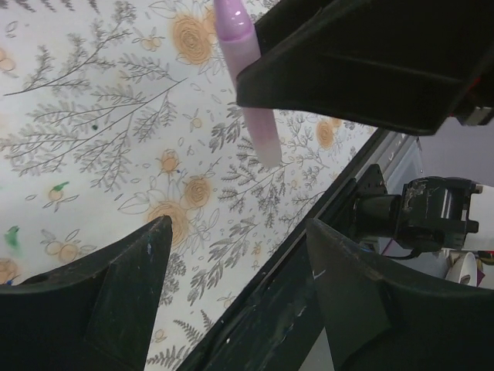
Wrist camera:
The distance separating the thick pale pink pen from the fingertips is 9 centimeters.
